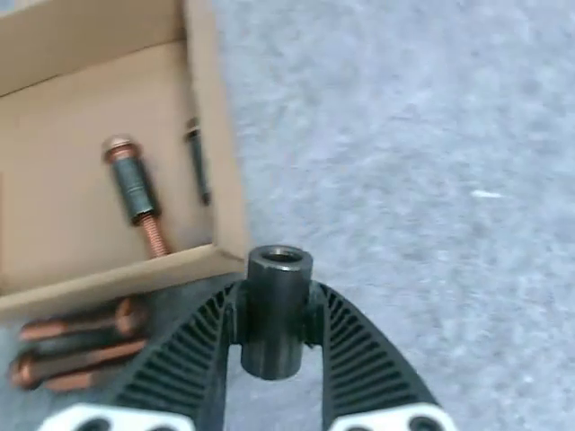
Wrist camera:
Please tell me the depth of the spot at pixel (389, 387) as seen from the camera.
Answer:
The z-distance from the camera to the spot at pixel (389, 387) is 8.4 centimeters.
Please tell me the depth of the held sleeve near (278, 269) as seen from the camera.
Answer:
The z-distance from the camera to the held sleeve near (278, 269) is 11.5 centimeters.
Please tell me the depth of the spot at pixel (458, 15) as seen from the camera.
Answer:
The z-distance from the camera to the spot at pixel (458, 15) is 21.5 centimeters.
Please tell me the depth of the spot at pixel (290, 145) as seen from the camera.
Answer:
The z-distance from the camera to the spot at pixel (290, 145) is 21.7 centimeters.
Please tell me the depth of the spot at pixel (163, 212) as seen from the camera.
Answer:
The z-distance from the camera to the spot at pixel (163, 212) is 22.1 centimeters.
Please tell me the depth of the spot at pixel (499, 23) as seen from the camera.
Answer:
The z-distance from the camera to the spot at pixel (499, 23) is 21.0 centimeters.
